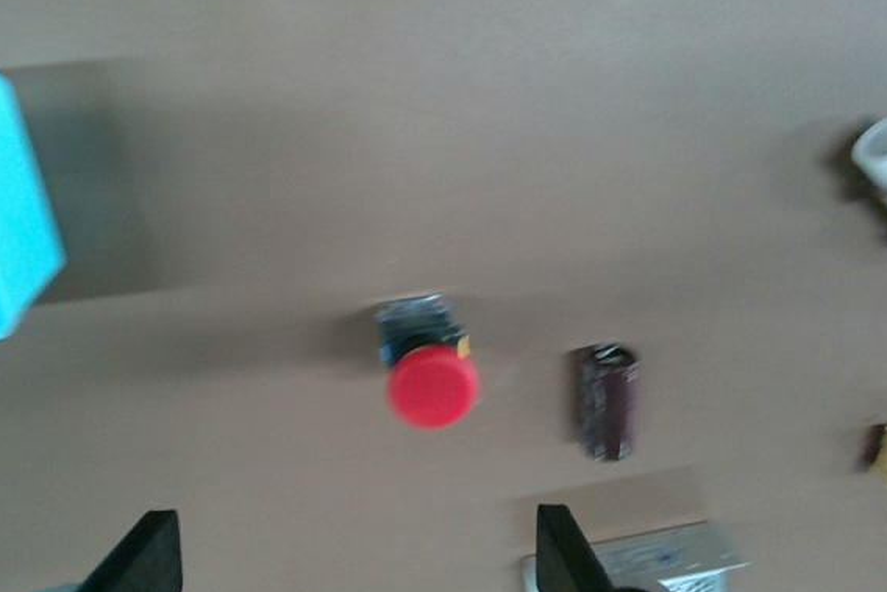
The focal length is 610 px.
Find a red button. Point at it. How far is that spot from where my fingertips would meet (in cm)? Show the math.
Where the fingertips would meet: at (361, 521), depth ≈ 16.4 cm
Red button: at (434, 383), depth ≈ 25.6 cm
Ahead = object depth − fingertip depth = 25.6 − 16.4 = 9.2 cm
Right of the fingertips ≈ 2.5 cm
Down from the fingertips ≈ -2.4 cm
Distance = √(ahead² + right² + down²) = √(9.2² + 2.5² + (-2.4)²) = 9.8 cm
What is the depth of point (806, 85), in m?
0.307
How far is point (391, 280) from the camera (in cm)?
32.1
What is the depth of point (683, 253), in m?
0.332
